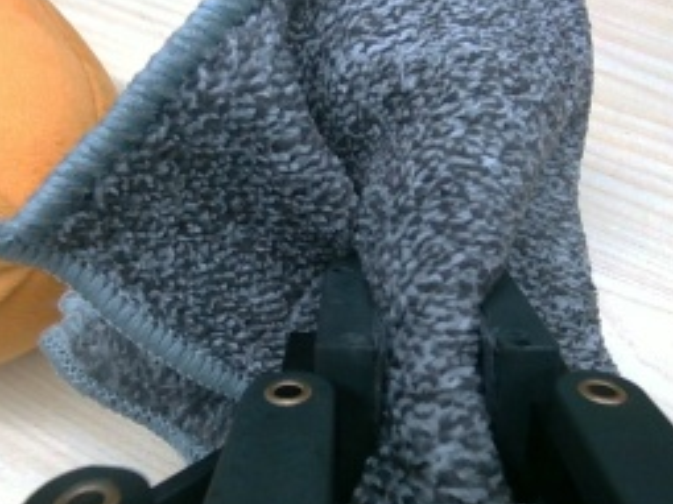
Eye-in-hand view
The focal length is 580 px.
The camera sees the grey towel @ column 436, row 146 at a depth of 90 millimeters.
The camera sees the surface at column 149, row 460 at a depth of 171 millimeters.
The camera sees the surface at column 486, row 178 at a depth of 87 millimeters.
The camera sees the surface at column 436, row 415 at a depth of 75 millimeters.
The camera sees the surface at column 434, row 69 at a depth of 94 millimeters.
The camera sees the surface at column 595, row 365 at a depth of 106 millimeters.
